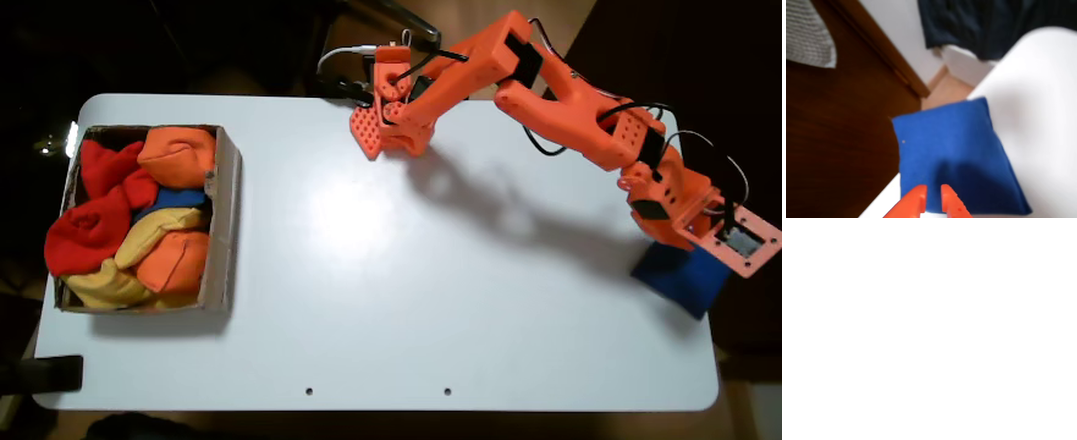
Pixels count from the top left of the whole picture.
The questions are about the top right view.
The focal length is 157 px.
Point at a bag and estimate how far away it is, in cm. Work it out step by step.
Pixel: (954, 154)
Opposite edges: (901, 176), (1006, 155)
Span in pixels = sqrt((1006 - 901)^2 + (176 - 155)^2) = 107 px
Actual span ≈ 9.3 cm
Distance from the camera = focal length * actual span / span in pixels = 157 * 9.3 / 107 = 13.6 cm
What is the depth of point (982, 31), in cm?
41.0
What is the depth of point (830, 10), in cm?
42.5
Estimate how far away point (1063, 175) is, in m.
0.109
